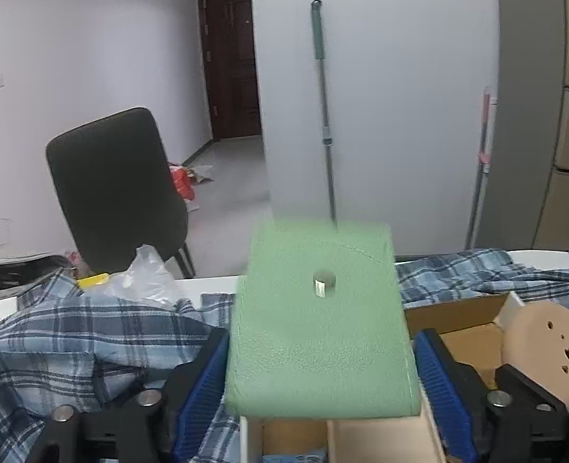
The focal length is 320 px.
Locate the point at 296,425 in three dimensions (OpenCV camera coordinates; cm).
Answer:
(0.5, 14.1, 20.5)

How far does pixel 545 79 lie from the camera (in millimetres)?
657

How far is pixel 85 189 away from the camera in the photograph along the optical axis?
0.783 metres

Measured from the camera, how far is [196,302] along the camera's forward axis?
1.110ft

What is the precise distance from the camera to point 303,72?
3.648 ft

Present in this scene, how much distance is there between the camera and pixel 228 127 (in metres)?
3.951

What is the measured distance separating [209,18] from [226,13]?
0.213 meters

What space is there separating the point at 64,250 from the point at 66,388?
181.4cm

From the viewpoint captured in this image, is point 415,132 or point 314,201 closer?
point 415,132

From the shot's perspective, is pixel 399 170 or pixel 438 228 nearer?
pixel 399 170

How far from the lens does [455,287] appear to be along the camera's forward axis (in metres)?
0.311

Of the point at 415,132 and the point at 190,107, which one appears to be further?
the point at 190,107

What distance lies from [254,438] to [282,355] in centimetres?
11.3

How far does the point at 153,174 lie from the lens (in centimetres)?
90.5

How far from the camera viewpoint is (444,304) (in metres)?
0.246

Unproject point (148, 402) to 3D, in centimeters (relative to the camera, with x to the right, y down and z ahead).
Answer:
(-3.9, 4.5, 7.4)

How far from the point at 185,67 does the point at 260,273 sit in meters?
3.711

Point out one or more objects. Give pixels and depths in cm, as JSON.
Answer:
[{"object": "open cardboard box", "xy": [462, 314], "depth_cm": 25.1}, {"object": "dark chair", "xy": [115, 183], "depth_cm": 82.6}, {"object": "green snap-button pouch", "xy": [320, 330], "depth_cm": 11.5}]
